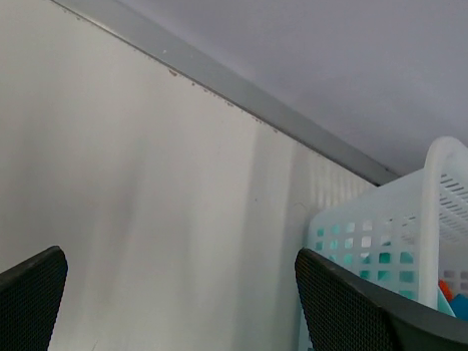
- What's the spacing between the jaw tips and the basket @ 429,226?
- 5 inches.
